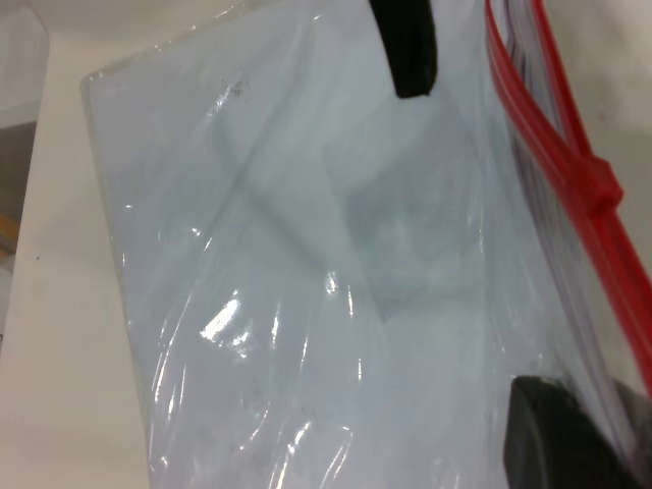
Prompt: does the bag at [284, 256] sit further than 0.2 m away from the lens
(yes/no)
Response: Yes.

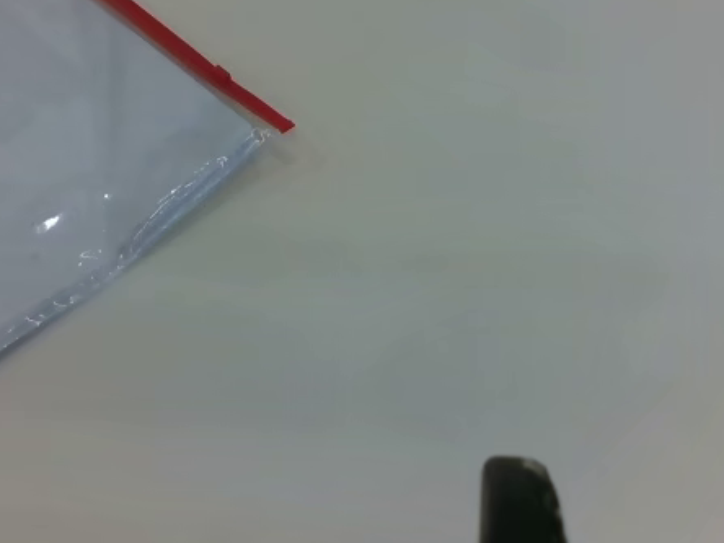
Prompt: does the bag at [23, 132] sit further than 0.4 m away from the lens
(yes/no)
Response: Yes.

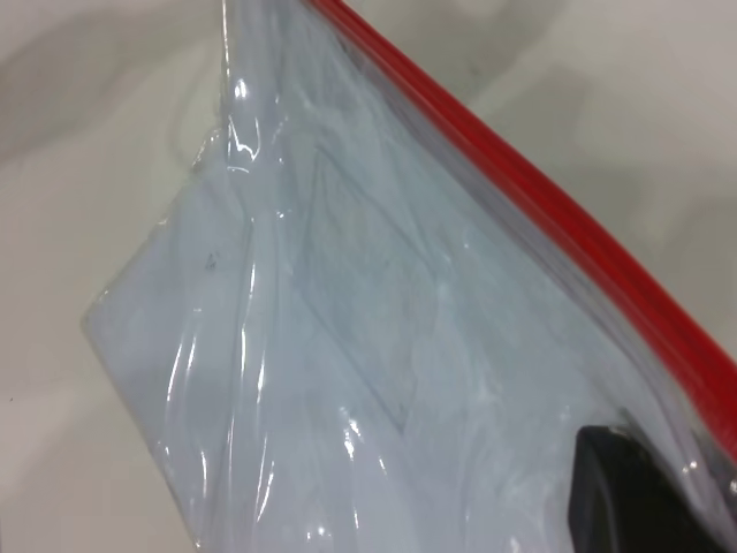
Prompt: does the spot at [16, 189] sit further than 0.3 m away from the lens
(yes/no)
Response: Yes.

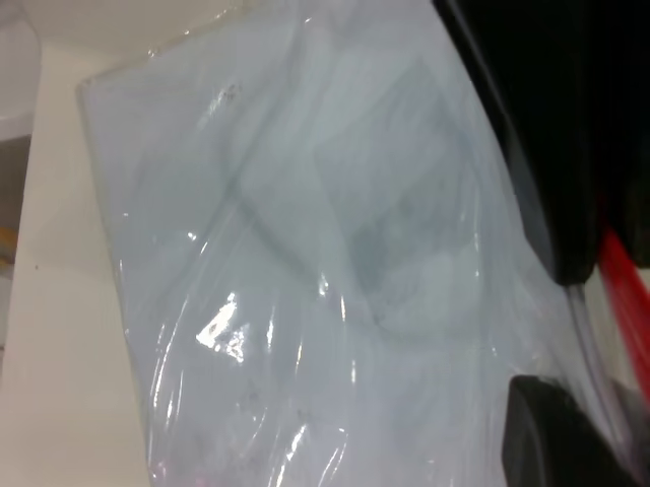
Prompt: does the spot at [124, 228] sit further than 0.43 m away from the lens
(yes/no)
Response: No.

